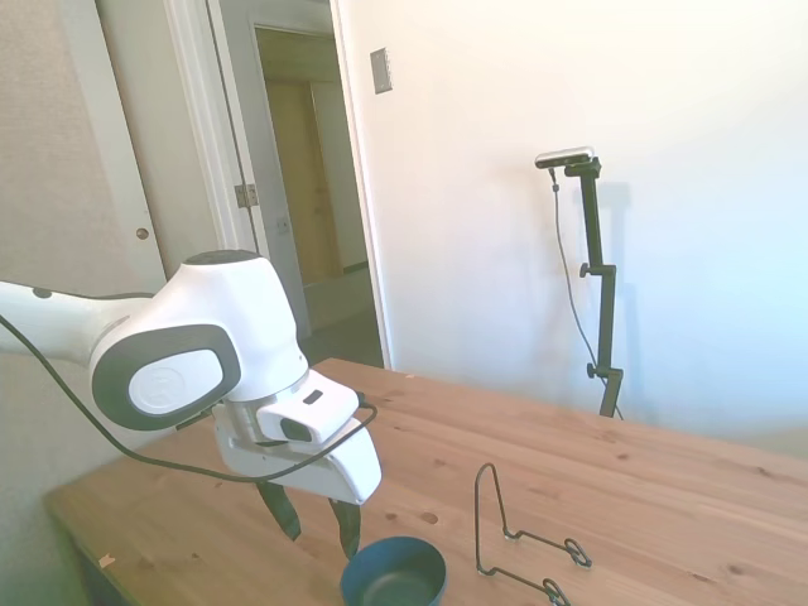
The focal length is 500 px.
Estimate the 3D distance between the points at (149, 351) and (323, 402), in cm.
15.7
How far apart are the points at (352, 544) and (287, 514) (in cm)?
9.1
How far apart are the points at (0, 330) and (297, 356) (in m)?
0.250
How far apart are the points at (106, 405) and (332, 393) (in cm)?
18.7
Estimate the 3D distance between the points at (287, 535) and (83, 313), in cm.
32.9
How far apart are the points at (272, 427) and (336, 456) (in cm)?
6.6
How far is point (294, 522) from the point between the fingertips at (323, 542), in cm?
4.3
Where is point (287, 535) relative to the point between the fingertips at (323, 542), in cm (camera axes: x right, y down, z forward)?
-4.5, -0.2, 1.2
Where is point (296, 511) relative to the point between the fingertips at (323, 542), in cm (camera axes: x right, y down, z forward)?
-3.6, -2.7, 1.9
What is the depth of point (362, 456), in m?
0.469
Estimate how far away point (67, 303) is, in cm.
45.9
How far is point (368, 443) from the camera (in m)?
0.478
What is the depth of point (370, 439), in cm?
48.2
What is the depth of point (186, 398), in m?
0.403
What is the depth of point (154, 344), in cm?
38.9
